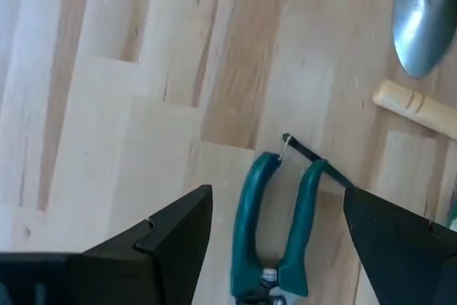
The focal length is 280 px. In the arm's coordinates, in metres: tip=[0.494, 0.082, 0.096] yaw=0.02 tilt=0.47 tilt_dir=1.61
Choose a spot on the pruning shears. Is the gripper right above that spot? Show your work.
Pruning shears: pixel (300, 223)
Going straight down, the gripper lands at: (270, 196)
Error right in the picture: about 0.019 m
Error up in the picture: about -0.016 m
Picture right, in the arm's axes = (cos(yaw), sin(yaw)) = (cos(0.02), sin(0.02)) = (1.000, 0.020)
Picture up, in the arm's axes = (-sin(yaw), cos(yaw)) = (-0.020, 1.000)
Move = error right * picture right + error up * picture up = 0.019 * (1.000, 0.020) + (-0.016) * (-0.020, 1.000) = (0.019, -0.016) m
Goal = tip + move = (0.494, 0.082) + (0.019, -0.016) = (0.513, 0.066) m
Distance to move = sqrt(0.019^2 + (-0.016)^2) = 0.025 m
Lined up (within 0.02 m)? 0.025 >= 0.02, so no
